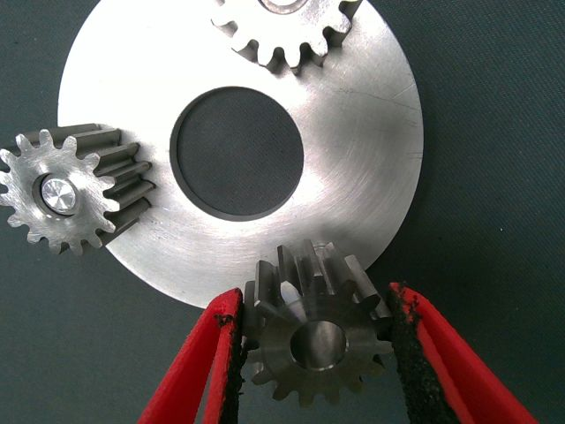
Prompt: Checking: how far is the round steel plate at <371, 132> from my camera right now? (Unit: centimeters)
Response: Around 12.3 cm.

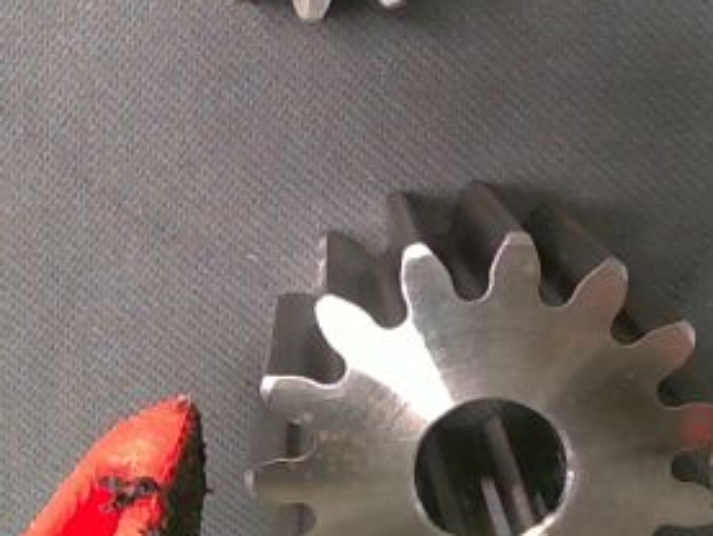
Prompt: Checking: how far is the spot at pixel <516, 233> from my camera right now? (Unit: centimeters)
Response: Around 9.9 cm.

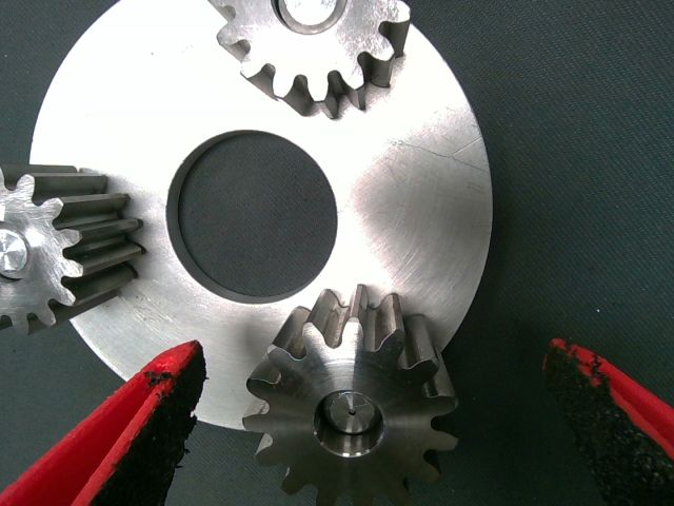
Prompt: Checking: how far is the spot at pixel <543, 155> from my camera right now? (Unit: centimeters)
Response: Around 11.7 cm.

